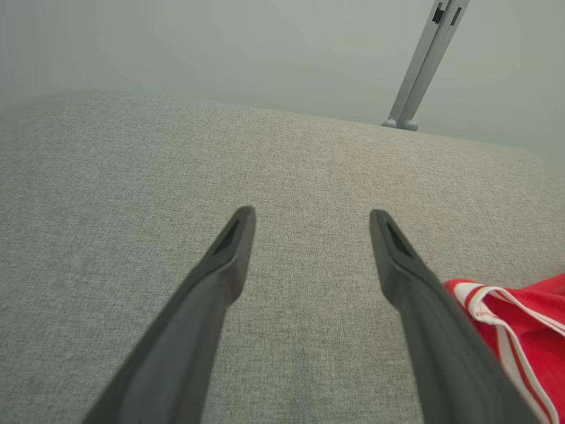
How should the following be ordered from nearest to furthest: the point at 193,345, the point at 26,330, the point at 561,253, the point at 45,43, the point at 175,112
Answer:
1. the point at 193,345
2. the point at 26,330
3. the point at 561,253
4. the point at 175,112
5. the point at 45,43

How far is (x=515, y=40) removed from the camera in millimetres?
552

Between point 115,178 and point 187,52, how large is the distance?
1.421 feet

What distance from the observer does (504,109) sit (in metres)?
0.661

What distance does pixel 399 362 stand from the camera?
0.169 metres

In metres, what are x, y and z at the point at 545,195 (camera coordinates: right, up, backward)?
(0.304, 0.018, -0.307)

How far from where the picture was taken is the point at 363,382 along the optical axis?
0.161m

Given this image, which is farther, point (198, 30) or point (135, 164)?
point (198, 30)

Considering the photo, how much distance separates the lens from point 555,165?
1.195 ft

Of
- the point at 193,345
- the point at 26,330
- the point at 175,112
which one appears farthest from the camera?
the point at 175,112

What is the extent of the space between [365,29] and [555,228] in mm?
484

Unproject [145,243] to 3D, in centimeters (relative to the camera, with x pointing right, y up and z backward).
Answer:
(-9.3, -2.1, -20.3)

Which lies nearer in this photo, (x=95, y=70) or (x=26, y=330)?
(x=26, y=330)

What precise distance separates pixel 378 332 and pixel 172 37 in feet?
2.000

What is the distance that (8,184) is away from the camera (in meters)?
0.228

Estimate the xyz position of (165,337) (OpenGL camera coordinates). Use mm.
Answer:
(-25, -27, -65)

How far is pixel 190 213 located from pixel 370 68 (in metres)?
0.556

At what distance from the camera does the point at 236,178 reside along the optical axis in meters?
0.260

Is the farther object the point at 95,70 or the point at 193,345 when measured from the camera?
the point at 95,70

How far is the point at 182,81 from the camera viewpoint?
60.9 centimetres

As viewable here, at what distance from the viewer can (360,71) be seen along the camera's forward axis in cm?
61.0

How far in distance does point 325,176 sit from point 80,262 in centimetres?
20.2

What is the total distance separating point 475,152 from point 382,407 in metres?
0.335
